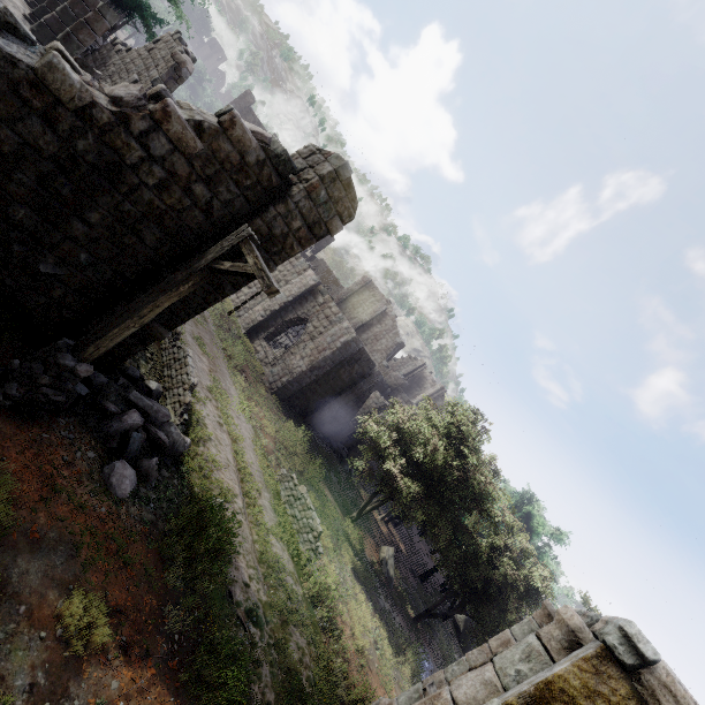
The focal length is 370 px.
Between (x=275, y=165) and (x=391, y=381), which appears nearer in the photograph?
(x=275, y=165)

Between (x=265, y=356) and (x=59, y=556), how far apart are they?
1727cm

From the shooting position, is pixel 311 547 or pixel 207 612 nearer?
pixel 207 612

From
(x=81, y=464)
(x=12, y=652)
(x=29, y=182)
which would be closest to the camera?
(x=12, y=652)

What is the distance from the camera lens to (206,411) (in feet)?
39.2

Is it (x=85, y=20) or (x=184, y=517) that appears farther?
(x=85, y=20)

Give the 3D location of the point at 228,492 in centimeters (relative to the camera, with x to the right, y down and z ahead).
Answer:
(-340, 383, 1009)

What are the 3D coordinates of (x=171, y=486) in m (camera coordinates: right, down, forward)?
(-4.07, 3.01, 8.25)

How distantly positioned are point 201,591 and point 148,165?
783 cm

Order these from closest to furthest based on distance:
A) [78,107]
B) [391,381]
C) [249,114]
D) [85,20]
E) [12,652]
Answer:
[12,652] < [78,107] < [85,20] < [391,381] < [249,114]

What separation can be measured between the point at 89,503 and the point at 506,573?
1967 cm

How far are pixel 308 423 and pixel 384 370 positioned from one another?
18197 mm

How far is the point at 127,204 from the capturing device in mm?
6490

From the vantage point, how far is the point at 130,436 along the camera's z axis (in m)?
7.63

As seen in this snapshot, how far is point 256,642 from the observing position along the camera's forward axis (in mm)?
7668

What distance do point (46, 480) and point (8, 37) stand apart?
243 inches

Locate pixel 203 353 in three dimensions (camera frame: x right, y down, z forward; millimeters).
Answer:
(-6170, 17, 15213)

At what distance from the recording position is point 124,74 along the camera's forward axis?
53.0ft

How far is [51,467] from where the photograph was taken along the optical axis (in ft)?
19.5

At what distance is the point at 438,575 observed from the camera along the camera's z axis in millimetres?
47242

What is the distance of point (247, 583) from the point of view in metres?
8.50

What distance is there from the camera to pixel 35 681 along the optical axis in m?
4.10

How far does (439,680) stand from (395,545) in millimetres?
24000
